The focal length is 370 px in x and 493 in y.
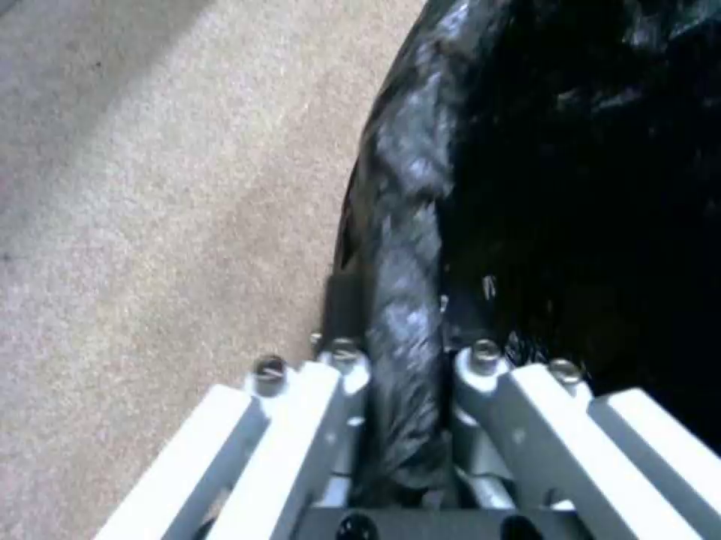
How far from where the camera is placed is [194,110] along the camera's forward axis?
0.366 metres

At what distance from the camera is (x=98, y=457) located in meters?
0.276

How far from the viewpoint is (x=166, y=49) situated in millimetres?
379

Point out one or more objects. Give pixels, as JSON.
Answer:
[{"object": "black bag", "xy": [571, 187]}]

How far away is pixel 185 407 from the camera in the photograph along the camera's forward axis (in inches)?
11.78

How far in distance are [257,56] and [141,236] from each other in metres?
0.189

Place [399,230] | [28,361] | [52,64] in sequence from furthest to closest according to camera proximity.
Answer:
[52,64]
[28,361]
[399,230]

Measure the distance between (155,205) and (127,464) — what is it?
0.544 ft

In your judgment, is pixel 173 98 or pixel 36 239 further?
pixel 173 98

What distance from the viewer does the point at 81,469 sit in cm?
27.2

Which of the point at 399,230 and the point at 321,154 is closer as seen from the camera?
the point at 399,230

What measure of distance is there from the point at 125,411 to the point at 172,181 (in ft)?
0.514

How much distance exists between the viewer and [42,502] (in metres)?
0.263

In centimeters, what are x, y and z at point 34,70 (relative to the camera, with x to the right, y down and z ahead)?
(-30.6, -14.1, 34.2)

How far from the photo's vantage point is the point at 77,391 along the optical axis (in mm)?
284

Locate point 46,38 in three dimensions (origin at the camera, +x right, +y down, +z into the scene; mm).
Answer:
(-304, -168, 352)

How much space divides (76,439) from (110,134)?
0.204 meters

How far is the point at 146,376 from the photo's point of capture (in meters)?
0.297
